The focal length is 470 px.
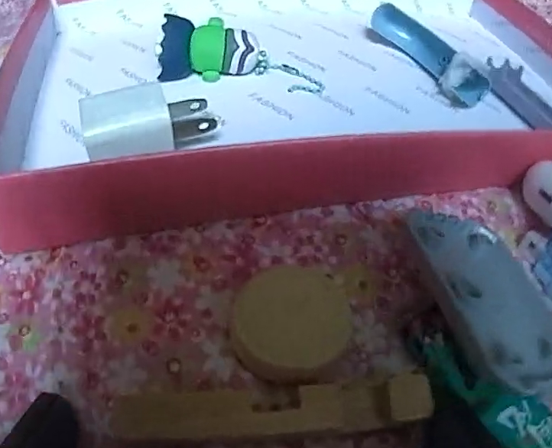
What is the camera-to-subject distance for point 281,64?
0.697 ft

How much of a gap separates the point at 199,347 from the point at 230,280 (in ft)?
0.076

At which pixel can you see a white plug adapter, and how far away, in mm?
(127, 123), 140 mm

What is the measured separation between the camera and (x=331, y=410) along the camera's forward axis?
101 millimetres

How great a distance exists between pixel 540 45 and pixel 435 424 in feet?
0.808

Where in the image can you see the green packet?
(528,429)

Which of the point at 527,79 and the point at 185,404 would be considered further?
the point at 527,79

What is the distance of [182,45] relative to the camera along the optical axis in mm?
190

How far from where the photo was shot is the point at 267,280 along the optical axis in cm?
12.3

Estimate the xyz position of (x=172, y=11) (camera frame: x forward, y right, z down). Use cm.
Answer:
(25.0, -5.8, -12.6)

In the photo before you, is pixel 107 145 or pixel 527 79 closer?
pixel 107 145

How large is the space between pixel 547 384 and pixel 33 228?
15.5 centimetres

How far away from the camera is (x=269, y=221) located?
0.495ft

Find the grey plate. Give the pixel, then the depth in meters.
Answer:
(490, 306), 0.113 meters

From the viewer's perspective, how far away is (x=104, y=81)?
0.652 feet

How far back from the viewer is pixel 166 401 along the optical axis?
10.1 centimetres

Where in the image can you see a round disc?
(293, 323)

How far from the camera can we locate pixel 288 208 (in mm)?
152

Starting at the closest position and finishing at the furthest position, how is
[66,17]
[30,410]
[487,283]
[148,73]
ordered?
[30,410] < [487,283] < [148,73] < [66,17]

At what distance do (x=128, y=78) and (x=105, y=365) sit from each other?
0.137m

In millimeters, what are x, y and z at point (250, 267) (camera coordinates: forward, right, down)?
(139, -8, 13)

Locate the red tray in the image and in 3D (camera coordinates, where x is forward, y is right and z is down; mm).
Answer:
(192,207), at (140, -25, -5)

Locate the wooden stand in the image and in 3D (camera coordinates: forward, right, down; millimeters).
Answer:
(268, 413), at (100, -1, 43)
